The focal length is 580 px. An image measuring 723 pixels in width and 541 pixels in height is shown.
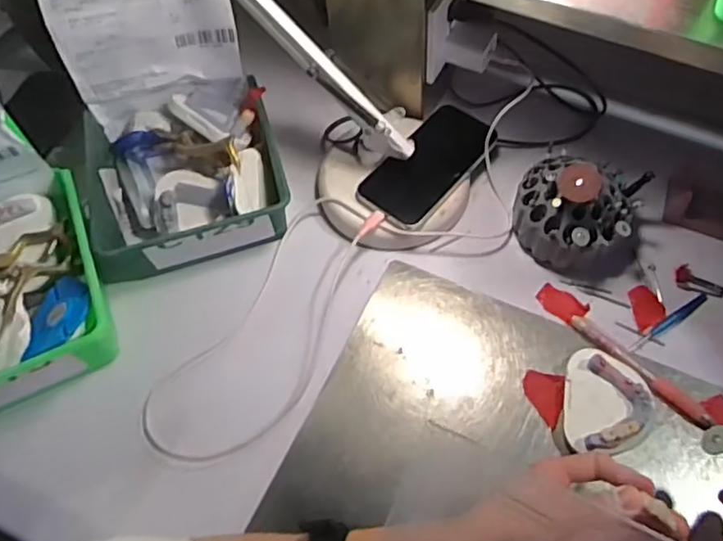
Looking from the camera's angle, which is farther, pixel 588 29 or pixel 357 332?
pixel 357 332

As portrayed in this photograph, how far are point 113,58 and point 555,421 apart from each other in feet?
1.594

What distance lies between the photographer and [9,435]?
1.648ft

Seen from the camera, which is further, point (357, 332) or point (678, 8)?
point (357, 332)

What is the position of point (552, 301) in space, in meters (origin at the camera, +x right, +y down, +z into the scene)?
(0.175, 0.027, 0.514)

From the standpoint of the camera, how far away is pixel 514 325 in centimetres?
50.6

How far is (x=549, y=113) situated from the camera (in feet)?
2.024

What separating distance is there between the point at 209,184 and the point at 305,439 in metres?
0.242

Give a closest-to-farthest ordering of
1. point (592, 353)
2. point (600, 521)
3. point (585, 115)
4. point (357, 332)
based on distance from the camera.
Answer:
1. point (600, 521)
2. point (592, 353)
3. point (357, 332)
4. point (585, 115)

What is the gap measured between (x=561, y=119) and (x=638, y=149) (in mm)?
92

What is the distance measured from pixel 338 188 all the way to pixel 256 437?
21.8 cm

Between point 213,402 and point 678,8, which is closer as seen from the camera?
point 678,8

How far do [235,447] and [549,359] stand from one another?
0.840 feet

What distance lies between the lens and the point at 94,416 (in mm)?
499

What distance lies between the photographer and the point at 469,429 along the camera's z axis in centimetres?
47.1

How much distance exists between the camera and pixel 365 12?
2.017 ft

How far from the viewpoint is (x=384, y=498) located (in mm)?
442

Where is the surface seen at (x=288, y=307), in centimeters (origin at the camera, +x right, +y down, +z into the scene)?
(-5.7, 2.7, 52.8)

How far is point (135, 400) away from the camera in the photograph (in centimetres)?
50.1

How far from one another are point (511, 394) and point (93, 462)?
1.035ft

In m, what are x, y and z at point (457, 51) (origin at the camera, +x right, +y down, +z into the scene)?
(0.096, -0.217, 0.541)

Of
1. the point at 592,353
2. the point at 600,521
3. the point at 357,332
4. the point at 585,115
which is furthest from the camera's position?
the point at 585,115

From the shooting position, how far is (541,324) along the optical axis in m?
0.503
